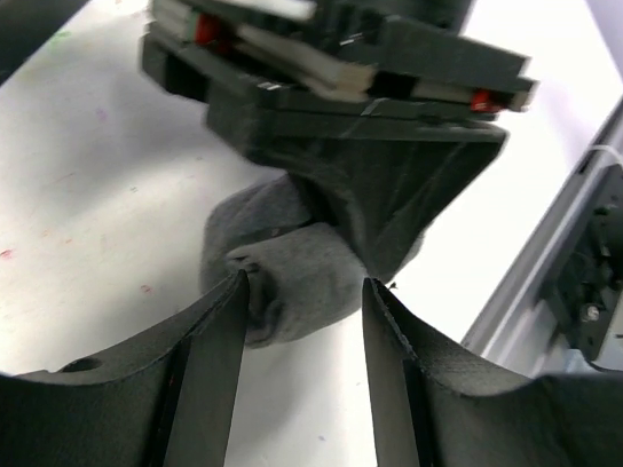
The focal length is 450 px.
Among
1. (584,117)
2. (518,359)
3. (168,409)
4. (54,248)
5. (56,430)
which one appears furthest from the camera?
(584,117)

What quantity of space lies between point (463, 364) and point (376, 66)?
5.6 cm

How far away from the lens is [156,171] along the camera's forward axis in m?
0.171

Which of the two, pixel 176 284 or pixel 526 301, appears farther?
pixel 526 301

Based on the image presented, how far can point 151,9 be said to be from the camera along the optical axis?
11.4 centimetres

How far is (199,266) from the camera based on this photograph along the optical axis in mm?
173

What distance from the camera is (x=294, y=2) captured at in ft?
0.267

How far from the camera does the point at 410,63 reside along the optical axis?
9.3 centimetres

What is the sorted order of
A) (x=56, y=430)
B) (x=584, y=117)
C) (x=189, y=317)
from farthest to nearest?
(x=584, y=117)
(x=189, y=317)
(x=56, y=430)

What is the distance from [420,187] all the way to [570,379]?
0.122 metres

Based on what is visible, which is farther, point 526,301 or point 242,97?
point 526,301

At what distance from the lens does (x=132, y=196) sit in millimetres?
164

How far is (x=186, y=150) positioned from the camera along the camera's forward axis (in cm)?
18.0

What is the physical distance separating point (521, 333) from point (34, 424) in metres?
0.285

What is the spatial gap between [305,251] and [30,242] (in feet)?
0.293

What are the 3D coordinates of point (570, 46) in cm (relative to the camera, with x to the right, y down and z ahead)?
(25.4, -18.3, 42.8)

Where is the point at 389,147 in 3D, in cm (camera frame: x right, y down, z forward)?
(2.3, -2.5, 13.0)

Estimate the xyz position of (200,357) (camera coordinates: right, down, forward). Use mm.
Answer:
(-23, 26, 94)

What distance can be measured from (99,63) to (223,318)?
11.6cm

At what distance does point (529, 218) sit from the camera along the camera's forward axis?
31.5 cm

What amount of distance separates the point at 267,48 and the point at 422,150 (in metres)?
0.066

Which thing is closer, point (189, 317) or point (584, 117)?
point (189, 317)

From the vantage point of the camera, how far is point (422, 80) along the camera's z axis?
0.364 feet
